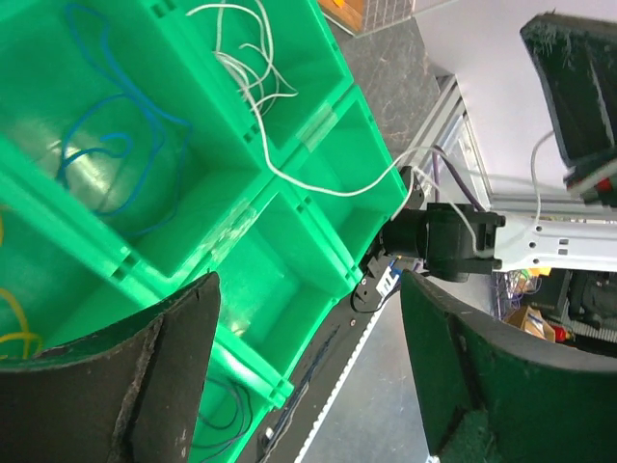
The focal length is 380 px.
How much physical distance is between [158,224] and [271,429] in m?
0.26

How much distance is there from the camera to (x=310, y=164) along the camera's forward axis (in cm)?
41.0

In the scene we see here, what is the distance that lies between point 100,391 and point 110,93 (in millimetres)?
260

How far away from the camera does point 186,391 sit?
4.36 inches

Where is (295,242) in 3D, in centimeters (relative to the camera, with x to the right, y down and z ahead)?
(-1.7, 0.9, 34.1)

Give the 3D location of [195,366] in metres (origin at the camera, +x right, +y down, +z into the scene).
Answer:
(-0.038, 0.042, 0.119)

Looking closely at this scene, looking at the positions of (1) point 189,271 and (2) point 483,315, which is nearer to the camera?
(2) point 483,315

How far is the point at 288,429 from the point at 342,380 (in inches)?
3.73

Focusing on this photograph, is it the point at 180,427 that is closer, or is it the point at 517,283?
the point at 180,427

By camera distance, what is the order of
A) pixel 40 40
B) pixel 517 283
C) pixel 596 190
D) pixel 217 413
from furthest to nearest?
pixel 517 283 > pixel 217 413 > pixel 40 40 > pixel 596 190

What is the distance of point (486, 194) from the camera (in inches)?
30.41

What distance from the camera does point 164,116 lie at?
0.29m

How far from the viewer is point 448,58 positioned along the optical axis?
60.5 centimetres

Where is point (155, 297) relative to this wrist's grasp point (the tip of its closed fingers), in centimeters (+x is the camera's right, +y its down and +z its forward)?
(-9.3, 2.0, 7.6)

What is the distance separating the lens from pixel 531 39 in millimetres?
196

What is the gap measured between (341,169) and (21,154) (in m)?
0.30

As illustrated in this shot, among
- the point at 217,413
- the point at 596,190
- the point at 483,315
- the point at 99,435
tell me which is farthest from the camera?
the point at 217,413

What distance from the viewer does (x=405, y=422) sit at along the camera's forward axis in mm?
611

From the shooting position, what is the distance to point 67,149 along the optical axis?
0.823 ft

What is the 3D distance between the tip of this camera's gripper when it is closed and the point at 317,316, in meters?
0.24

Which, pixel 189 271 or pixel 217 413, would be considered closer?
pixel 189 271

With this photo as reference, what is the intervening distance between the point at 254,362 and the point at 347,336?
8.73 inches

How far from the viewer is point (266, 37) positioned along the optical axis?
335mm

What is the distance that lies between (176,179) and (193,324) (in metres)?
0.22

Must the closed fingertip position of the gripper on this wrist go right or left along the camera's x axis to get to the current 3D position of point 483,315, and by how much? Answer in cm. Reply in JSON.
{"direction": "right", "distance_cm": 4.7}

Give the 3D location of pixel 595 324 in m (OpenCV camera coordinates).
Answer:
(2.307, 0.757, 3.072)

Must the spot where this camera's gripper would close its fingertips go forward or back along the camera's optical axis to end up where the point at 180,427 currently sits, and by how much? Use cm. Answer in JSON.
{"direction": "back", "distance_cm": 4.4}
